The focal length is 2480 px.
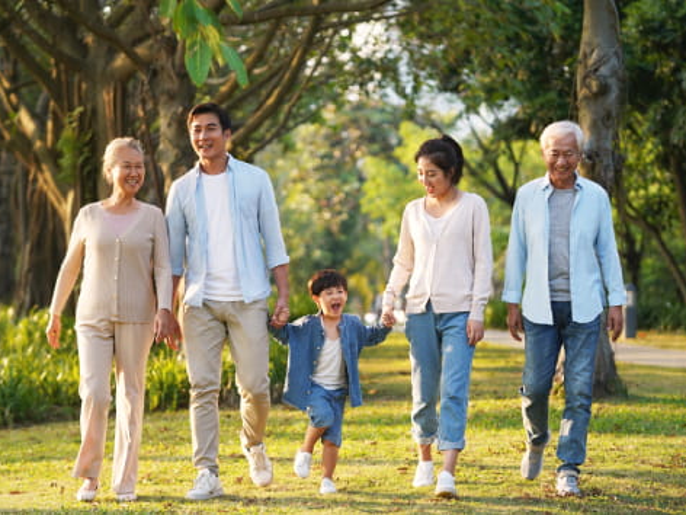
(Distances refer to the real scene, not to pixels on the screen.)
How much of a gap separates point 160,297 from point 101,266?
1.20 feet

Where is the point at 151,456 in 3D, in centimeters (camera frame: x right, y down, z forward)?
(-135, 140, 1754)

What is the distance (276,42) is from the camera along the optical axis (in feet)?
129

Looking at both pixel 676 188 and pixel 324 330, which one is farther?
pixel 676 188

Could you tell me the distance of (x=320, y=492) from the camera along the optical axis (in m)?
13.6

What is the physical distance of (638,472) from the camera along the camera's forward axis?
14.8m

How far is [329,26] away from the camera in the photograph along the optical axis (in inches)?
1224

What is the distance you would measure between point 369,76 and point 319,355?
25.8m

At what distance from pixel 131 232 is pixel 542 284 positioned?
2230 millimetres

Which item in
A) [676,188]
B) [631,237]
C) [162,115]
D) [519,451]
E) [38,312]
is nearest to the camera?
[519,451]

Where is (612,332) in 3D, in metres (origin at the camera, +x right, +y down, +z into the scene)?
(1.47, 0.41, 13.54)

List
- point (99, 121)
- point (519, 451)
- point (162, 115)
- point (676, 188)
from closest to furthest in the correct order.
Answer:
point (519, 451) → point (162, 115) → point (99, 121) → point (676, 188)

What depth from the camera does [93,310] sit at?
13271mm

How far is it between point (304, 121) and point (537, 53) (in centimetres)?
421

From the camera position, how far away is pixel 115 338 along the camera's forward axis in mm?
13403

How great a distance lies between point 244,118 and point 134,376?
3217 cm

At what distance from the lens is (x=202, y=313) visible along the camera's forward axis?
13333 millimetres

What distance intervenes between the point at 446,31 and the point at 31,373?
392 inches

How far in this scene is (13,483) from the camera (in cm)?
1540

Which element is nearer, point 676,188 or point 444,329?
point 444,329

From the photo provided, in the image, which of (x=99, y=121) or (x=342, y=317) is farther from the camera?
(x=99, y=121)

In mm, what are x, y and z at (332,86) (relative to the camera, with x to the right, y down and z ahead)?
(-163, -2559, 37166)

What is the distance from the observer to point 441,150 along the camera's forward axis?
43.6 feet
